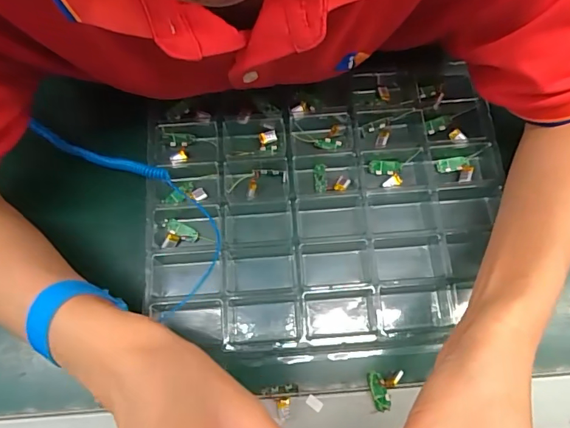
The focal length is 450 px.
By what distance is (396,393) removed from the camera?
0.34 metres

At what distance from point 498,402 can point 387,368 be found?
0.15 metres

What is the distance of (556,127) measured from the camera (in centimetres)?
32.8

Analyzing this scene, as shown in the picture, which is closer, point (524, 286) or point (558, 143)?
point (524, 286)

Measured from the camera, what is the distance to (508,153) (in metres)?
0.37

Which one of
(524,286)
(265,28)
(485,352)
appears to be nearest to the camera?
(485,352)

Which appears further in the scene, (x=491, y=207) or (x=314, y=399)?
(x=491, y=207)

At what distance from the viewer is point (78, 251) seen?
0.37 metres

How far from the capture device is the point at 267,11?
0.840 ft

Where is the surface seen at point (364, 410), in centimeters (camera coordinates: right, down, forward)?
(5.9, 14.6, 33.9)

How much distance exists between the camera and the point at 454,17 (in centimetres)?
30.8

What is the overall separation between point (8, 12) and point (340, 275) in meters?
0.28

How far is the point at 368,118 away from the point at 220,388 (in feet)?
0.90

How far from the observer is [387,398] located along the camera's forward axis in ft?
1.11

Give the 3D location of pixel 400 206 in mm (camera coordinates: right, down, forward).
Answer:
(97, -6, 381)

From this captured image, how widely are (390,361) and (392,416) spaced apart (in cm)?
3.8

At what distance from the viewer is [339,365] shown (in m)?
0.35

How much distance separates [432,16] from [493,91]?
0.07 metres

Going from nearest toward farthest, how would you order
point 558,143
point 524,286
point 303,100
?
point 524,286, point 558,143, point 303,100

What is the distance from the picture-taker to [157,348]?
22.7 centimetres

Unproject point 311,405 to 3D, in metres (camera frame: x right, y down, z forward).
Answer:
(0.020, 0.143, 0.341)

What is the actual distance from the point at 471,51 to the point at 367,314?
0.689ft

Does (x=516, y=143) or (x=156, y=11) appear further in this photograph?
(x=516, y=143)
